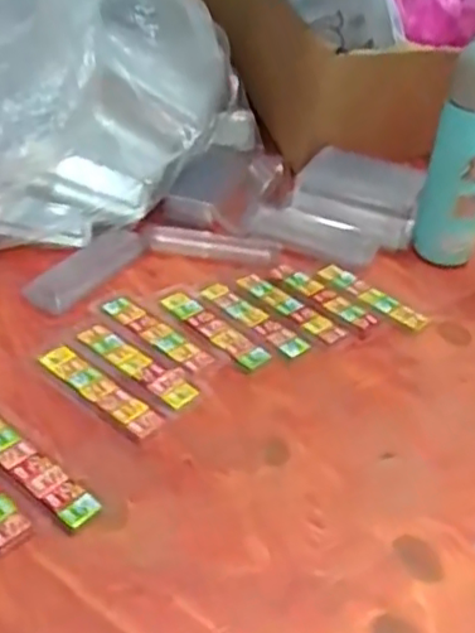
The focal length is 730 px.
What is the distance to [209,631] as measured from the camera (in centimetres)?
42.5

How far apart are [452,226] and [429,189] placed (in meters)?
0.04

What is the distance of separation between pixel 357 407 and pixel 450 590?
163 millimetres

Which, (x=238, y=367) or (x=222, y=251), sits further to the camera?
(x=222, y=251)

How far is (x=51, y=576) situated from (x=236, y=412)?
18.4cm

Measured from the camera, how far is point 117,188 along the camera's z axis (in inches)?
28.47

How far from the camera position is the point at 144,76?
702 mm

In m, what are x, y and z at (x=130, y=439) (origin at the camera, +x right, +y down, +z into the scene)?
(-0.078, 0.090, 0.533)

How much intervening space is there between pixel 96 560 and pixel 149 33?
0.47 meters

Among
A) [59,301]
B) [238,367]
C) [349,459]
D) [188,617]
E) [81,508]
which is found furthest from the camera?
[59,301]

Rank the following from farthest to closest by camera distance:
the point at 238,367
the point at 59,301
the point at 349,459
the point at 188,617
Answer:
the point at 59,301, the point at 238,367, the point at 349,459, the point at 188,617

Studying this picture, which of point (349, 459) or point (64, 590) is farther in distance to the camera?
point (349, 459)

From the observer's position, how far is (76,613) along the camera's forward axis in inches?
16.74

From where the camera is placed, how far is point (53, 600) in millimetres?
429

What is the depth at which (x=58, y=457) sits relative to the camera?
0.51 m

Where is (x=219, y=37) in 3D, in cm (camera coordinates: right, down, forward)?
(-2.0, -31.0, 80.9)

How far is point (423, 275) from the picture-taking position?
2.456 ft

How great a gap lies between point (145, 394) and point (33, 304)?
0.16 metres

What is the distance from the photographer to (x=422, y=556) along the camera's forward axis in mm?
472

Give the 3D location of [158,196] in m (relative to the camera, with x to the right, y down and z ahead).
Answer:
(-0.082, -0.124, 0.751)

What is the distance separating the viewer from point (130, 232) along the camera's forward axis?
2.436 ft

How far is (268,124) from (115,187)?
27.1 cm

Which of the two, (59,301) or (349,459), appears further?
(59,301)
